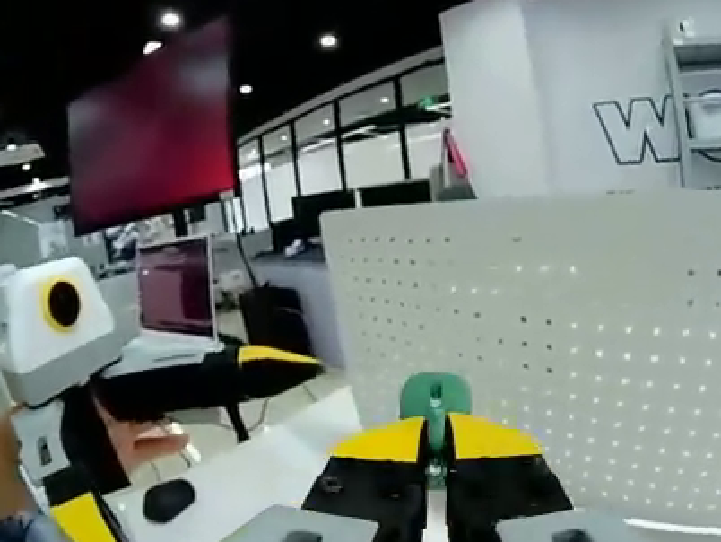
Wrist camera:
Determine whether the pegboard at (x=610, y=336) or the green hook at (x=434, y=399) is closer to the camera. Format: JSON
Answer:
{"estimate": "green hook"}
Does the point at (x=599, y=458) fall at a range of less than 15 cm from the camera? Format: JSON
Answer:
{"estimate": false}
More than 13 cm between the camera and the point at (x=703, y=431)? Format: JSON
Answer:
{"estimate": true}
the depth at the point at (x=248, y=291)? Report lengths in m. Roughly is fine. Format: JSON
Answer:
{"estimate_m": 2.69}
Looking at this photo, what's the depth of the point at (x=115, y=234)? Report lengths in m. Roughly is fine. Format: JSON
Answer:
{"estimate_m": 3.96}
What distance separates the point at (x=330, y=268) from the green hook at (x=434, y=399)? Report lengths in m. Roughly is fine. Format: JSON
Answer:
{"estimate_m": 0.42}
